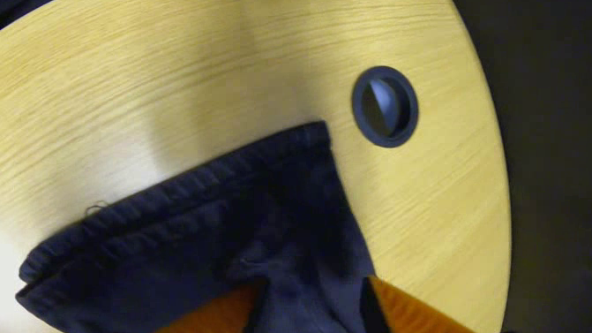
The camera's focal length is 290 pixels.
With the spot at pixel [314, 121] as zero, what's the depth of the spot at pixel [491, 230]?
1) 2cm 2) 19cm 3) 5cm 4) 9cm
=> 4
With the spot at pixel [174, 84] as zero, what's the depth of the spot at pixel [513, 191]?
1) 20cm 2) 12cm
=> 2
With the spot at pixel [238, 189] as zero, what's the depth of the spot at pixel [454, 202]?
1) 37cm 2) 13cm 3) 22cm 4) 8cm
=> 4
What's the range from the camera to the spot at pixel [399, 306]?
1) 11cm 2) 5cm
=> 1
distance the spot at pixel [399, 306] and the spot at pixel [314, 121]
1) 62cm 2) 36cm 3) 12cm 4) 21cm
=> 3
